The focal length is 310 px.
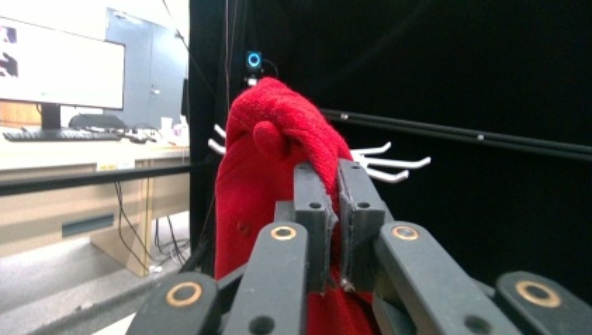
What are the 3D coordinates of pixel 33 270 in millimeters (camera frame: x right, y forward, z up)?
(-1333, 1533, -524)

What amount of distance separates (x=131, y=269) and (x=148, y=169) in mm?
748

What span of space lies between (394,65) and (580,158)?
2.101ft

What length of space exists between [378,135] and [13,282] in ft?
5.95

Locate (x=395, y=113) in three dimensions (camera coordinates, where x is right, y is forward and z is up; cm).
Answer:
(38.1, 116.5, 20.7)

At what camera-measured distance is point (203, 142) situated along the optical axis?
145.9cm

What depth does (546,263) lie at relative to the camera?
0.96m

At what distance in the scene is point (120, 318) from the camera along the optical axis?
1316 mm

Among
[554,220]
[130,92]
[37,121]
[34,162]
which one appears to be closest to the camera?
[554,220]

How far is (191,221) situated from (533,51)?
4.995ft

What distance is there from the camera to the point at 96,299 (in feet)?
4.64

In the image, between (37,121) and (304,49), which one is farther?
(37,121)

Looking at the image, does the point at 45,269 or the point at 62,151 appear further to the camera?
the point at 45,269

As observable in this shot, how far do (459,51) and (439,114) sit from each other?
0.716 feet

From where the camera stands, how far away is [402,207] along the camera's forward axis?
3.887 feet

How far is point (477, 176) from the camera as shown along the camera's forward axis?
3.427 ft

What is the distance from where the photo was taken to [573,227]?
36.50 inches

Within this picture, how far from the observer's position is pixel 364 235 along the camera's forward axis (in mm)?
82

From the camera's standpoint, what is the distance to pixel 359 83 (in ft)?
4.02

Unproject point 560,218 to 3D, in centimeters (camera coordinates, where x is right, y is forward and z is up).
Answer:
(82.1, 94.1, -15.9)

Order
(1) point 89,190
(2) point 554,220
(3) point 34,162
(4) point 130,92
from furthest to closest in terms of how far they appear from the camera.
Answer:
(4) point 130,92, (1) point 89,190, (3) point 34,162, (2) point 554,220

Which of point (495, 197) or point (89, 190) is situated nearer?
point (495, 197)

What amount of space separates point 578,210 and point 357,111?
771 millimetres
